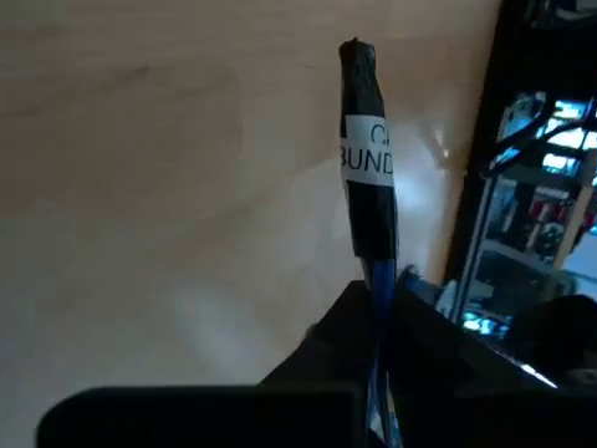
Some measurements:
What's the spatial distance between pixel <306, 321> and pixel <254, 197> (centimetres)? 8.5 cm
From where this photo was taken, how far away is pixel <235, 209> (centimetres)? 12.8 cm
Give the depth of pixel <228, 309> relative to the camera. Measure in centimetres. 14.2 cm
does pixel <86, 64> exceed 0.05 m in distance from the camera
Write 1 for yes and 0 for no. 1
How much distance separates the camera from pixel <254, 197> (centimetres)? 13.3 cm
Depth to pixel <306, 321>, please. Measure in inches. 7.7 in
